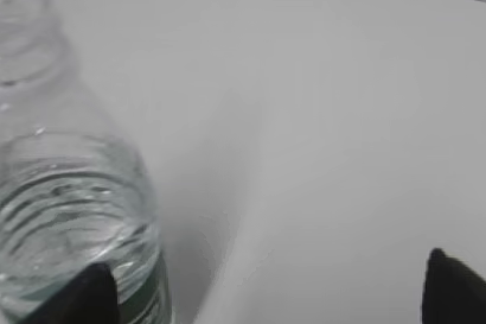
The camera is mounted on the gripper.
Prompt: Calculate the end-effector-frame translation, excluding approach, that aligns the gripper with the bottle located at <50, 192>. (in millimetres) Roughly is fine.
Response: 60 mm left and 2 mm up, roughly.

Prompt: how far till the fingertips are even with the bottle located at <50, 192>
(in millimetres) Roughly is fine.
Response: The bottle located at <50, 192> is 44 mm ahead.

